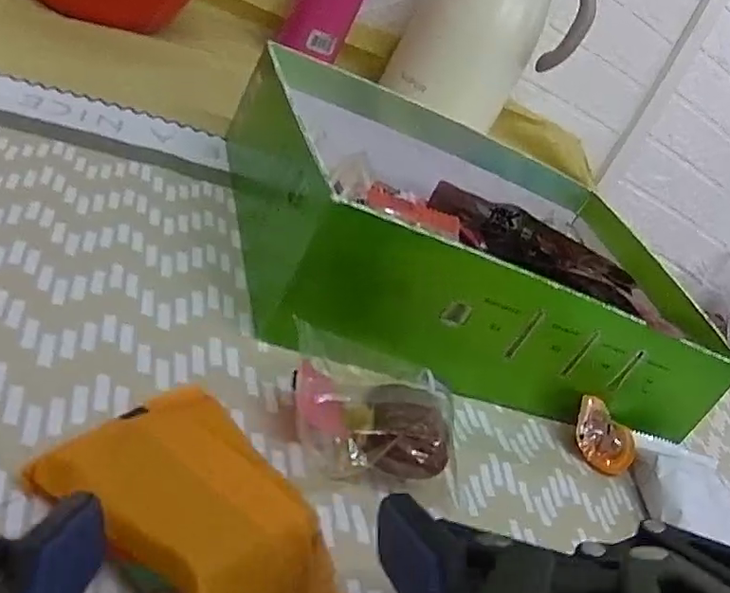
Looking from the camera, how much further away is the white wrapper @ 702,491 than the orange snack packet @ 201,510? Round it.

0.16 metres.

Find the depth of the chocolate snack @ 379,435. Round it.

0.24 metres.

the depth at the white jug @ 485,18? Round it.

0.68 metres.

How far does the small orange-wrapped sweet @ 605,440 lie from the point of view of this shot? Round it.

0.34 metres.

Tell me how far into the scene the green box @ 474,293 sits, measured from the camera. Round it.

0.29 metres.

